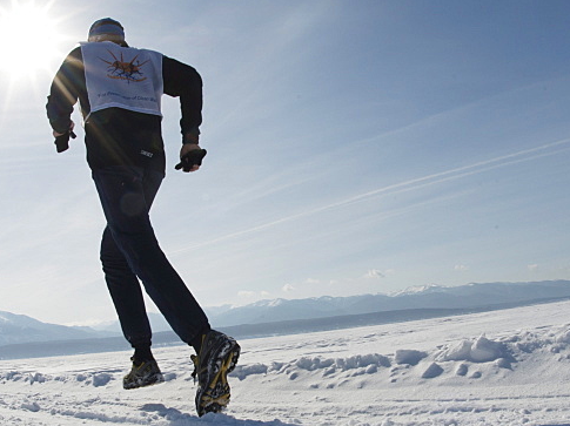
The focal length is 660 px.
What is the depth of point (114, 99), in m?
2.688
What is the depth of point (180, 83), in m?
2.902
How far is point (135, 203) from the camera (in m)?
2.676
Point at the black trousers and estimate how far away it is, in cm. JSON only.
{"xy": [138, 241], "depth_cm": 265.7}
